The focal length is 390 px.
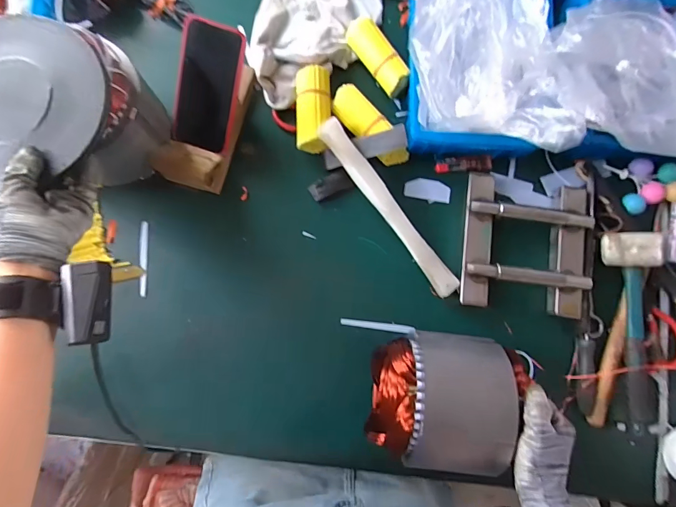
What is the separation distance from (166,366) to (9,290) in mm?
271

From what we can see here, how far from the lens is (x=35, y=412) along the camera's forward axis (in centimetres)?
29.3

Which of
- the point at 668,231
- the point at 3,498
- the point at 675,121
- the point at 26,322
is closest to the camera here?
the point at 3,498

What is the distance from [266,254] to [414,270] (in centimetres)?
21.9

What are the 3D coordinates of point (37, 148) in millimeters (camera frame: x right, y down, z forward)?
(-305, -106, 393)

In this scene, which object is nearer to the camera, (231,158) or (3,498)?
(3,498)

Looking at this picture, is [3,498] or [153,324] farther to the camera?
[153,324]

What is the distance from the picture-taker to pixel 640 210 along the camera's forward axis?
566mm

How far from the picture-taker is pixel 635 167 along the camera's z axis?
585 mm

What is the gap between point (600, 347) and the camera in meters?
0.55

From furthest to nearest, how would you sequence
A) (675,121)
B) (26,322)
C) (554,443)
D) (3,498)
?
(675,121) > (554,443) > (26,322) > (3,498)

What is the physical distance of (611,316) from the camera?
555 mm

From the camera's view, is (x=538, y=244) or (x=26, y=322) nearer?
(x=26, y=322)

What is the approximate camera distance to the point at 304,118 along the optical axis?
562 mm

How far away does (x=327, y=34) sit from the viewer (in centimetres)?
60.7

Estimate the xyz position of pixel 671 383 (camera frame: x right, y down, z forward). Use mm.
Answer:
(489, 191, 567)

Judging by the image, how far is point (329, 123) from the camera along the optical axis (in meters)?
0.54

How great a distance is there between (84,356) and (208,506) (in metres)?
0.26

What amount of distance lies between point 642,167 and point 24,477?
0.80 meters

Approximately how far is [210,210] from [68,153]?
0.20 metres

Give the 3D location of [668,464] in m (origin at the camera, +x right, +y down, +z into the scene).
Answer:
(0.466, 0.298, 0.547)

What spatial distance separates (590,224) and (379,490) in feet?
1.59

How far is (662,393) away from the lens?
0.56m
